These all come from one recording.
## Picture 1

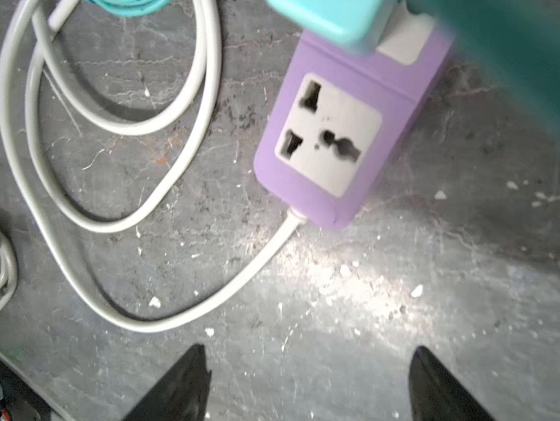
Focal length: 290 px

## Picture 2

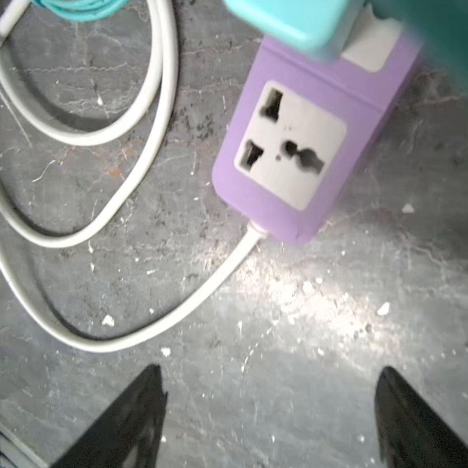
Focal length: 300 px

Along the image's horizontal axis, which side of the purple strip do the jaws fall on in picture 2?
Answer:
left
